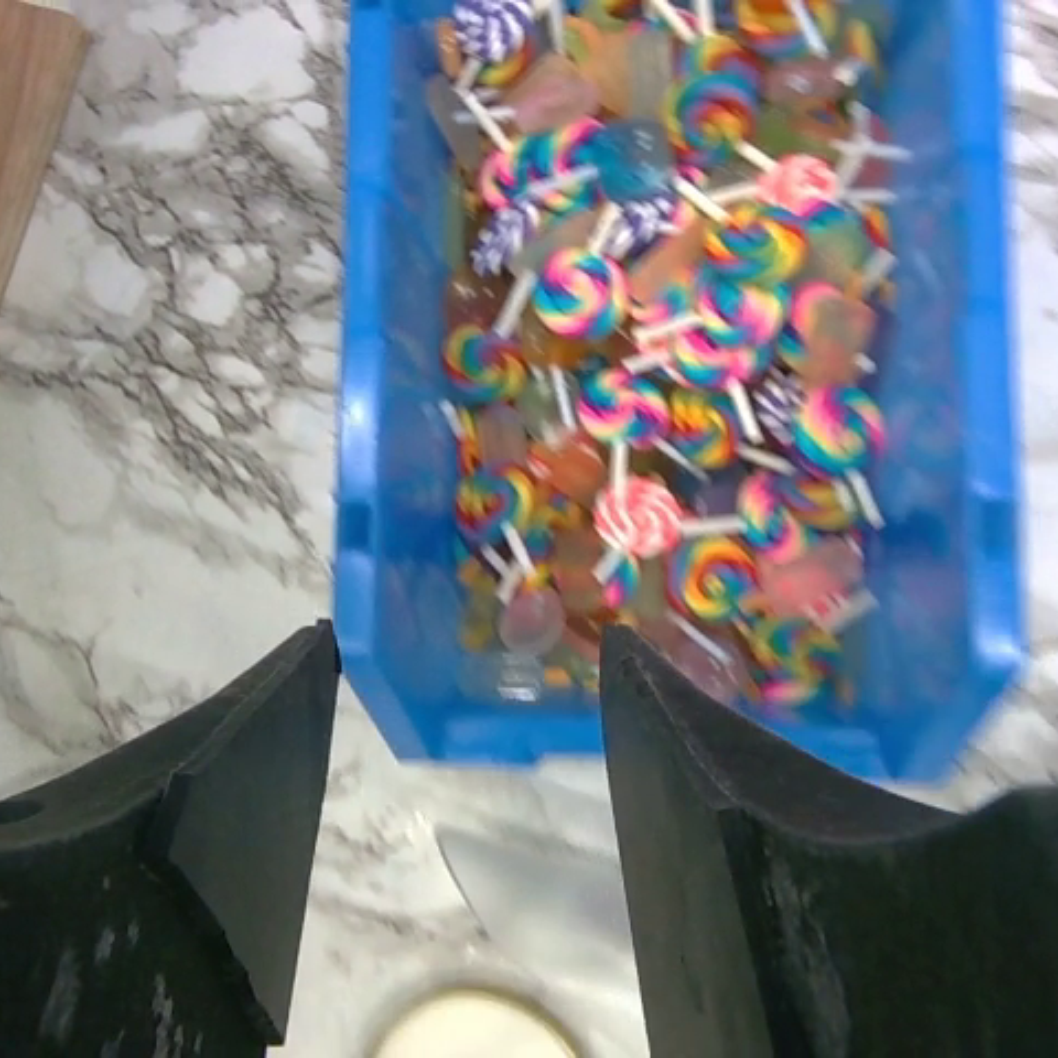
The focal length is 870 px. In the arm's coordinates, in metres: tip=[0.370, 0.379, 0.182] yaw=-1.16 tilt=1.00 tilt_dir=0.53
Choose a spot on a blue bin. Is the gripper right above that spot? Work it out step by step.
Blue bin: pixel (944, 649)
Where the gripper would land: (554, 643)
Offset right in the image ≈ 0.097 m
Offset up in the image ≈ -0.002 m
Image right, in the arm's axes = (cos(yaw), sin(yaw)) = (cos(-1.16), sin(-1.16)) = (0.399, -0.917)
Image up, in the arm's axes = (-sin(yaw), cos(yaw)) = (0.917, 0.399)
Move = offset right × image right + offset up × image up = 0.097 × (0.399, -0.917) + (-0.002) × (0.917, 0.399) = (0.037, -0.090) m
Target = tip + move = (0.370, 0.379) + (0.037, -0.090) = (0.407, 0.289) m
Distance to move = √(0.037² + (-0.090)²) = 0.097 m
Lined up (within 0.02 m)? 0.097 ≥ 0.02, so no
